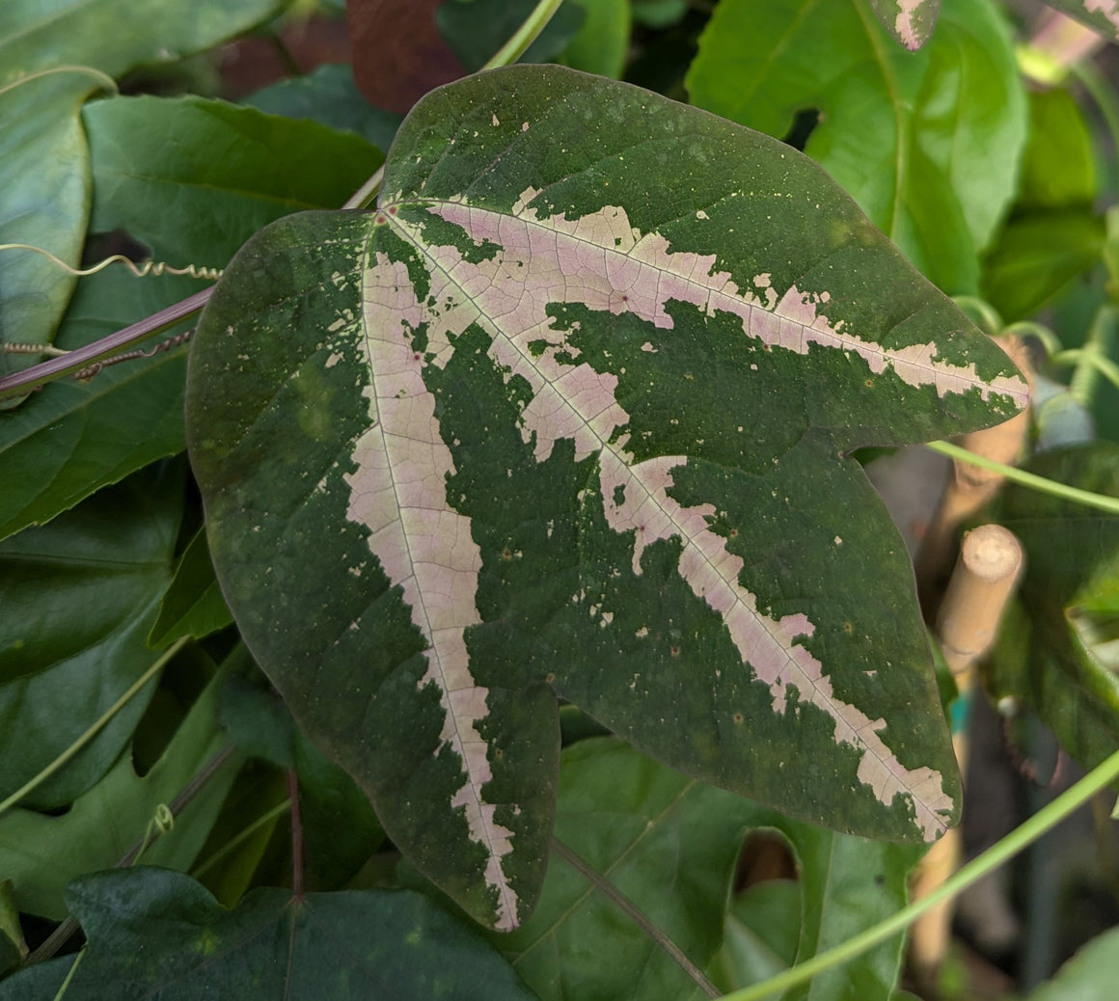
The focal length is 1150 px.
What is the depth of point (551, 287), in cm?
12.9
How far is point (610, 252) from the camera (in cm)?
12.8
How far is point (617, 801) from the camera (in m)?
0.167
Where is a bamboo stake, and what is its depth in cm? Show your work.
Position in the image: (963, 656)
Opposite edges: (922, 974), (990, 525)
Apparent size = √((990 - 922)² + (974 - 525)²) = 454 px
Actual size ≈ 6.3 cm
Depth = focal length · actual size / apparent size = 1150 · 6.3 / 454 = 16.0 cm
